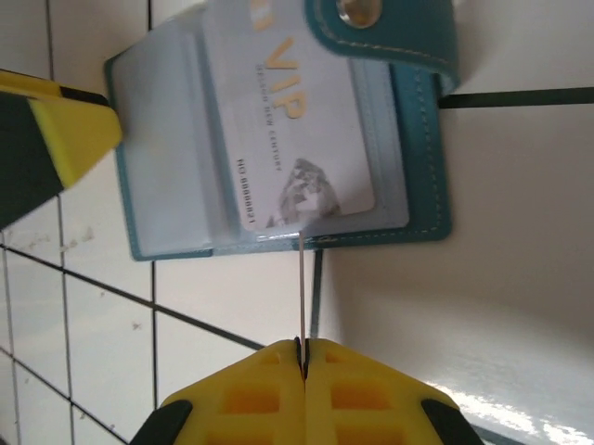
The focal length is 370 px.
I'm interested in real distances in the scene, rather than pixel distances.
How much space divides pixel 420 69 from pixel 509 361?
8.9 cm

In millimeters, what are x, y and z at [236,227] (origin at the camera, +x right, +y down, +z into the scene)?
(-24, 0, 148)

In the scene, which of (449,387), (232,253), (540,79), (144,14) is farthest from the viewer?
(144,14)

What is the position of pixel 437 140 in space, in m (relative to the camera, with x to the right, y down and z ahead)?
(0.042, -0.026, 0.109)

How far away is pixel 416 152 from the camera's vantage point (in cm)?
11.2

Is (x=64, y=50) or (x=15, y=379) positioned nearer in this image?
(x=64, y=50)

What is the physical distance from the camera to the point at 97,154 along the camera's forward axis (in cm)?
15.8

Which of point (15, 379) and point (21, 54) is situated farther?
point (15, 379)

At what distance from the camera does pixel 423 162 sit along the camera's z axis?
0.11m

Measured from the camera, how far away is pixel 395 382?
0.07m

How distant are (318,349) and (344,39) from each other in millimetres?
68

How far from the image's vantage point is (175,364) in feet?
0.63

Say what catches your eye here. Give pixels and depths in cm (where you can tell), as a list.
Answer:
- credit card (302, 287)
- VIP card (297, 158): 13.0 cm
- card holder (422, 200): 11.3 cm

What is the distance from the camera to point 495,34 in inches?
3.91

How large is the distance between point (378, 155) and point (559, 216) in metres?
0.05

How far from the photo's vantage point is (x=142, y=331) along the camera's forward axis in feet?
0.68

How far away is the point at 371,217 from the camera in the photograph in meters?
0.12

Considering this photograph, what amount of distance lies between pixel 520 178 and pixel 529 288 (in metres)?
0.03
